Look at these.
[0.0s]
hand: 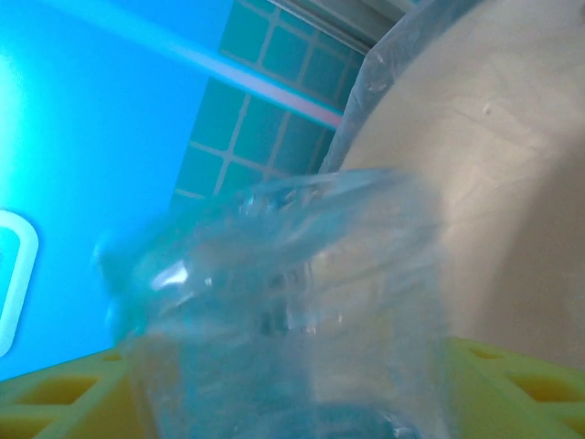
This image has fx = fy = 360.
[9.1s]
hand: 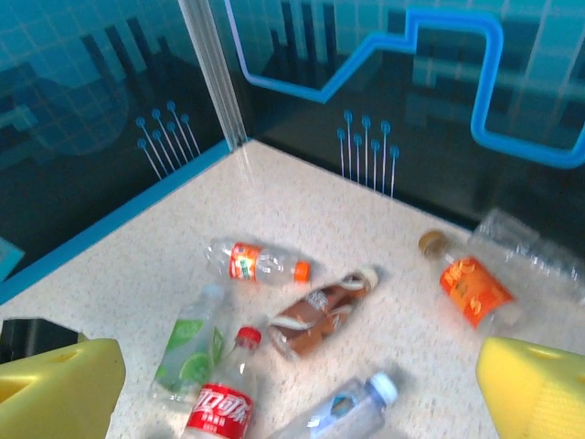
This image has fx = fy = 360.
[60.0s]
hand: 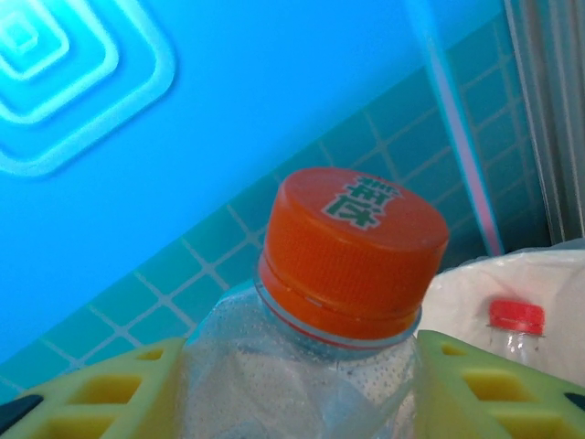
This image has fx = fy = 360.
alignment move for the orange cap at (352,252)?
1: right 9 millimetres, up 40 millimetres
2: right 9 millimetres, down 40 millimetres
1: right 9 millimetres, up 40 millimetres
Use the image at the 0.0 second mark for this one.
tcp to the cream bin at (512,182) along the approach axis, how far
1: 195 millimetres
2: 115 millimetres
1: 195 millimetres
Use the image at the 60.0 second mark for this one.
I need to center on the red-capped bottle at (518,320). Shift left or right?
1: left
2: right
2: right
